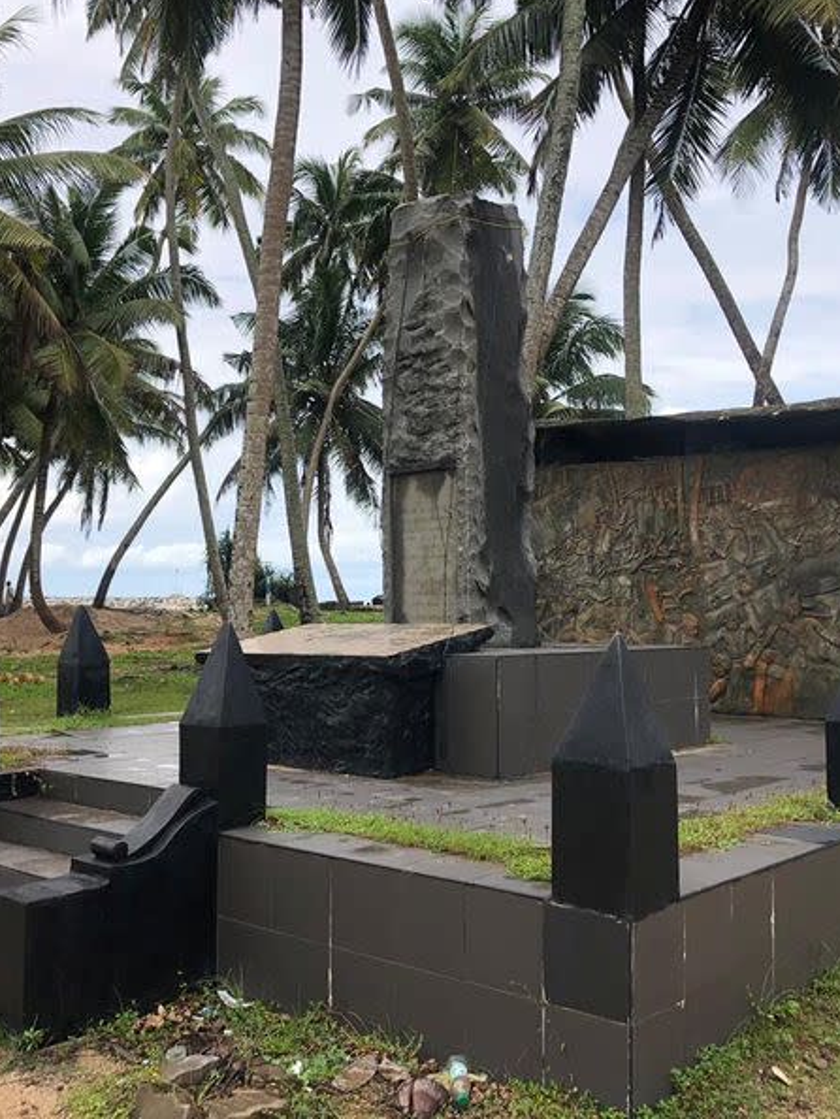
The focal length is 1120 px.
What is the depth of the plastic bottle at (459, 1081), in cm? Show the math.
Endpoints: (454, 1055), (462, 1108)
True span ≈ 19.3 cm
Span in the image = √((462 − 454)² + (1108 − 1055)²) = 54 px
Distance from the camera = focal length × true span / span in the image = 1120 × 19.3 / 54 = 400.3 cm
